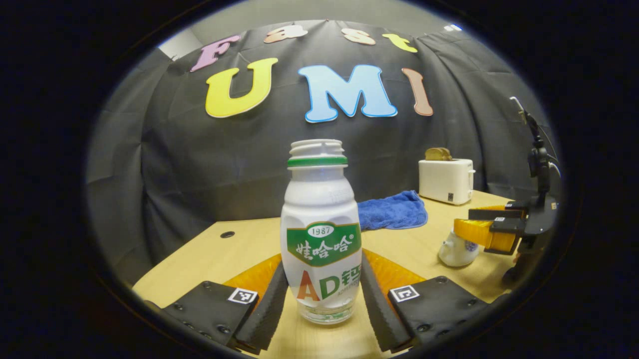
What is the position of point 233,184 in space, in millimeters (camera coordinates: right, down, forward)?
(-301, 14, 496)

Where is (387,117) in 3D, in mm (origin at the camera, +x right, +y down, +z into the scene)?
(260, -274, 517)

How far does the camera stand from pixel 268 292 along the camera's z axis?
0.07 metres

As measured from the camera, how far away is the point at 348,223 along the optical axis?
87mm

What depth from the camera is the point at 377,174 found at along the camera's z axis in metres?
0.55

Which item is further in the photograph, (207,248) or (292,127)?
(292,127)

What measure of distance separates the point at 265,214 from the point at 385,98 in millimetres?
677

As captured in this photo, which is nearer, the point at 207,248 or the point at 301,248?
the point at 301,248

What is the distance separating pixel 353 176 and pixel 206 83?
74.9 cm

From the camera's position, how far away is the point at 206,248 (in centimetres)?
32.7

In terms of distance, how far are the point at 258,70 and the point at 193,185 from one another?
55.8 centimetres

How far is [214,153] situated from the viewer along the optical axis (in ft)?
1.52

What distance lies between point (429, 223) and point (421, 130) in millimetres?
460

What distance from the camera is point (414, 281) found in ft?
0.22

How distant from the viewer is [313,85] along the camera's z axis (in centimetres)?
45.5

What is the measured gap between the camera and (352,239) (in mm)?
89

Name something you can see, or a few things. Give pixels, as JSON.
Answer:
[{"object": "white water bottle", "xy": [322, 219]}, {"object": "teapot", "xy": [457, 252]}]

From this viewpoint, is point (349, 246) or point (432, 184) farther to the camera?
point (432, 184)
